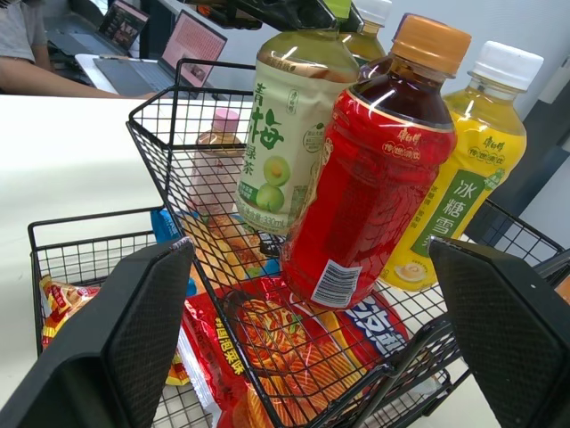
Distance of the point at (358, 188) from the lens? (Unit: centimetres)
about 15.9 centimetres
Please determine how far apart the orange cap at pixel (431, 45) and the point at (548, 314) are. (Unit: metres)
about 0.116 metres
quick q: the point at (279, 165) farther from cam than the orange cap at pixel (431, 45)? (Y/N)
Y
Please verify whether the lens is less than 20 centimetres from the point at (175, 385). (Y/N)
N
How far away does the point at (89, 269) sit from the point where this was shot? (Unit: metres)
about 0.350 metres
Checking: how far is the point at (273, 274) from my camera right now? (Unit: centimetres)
about 31.6 centimetres
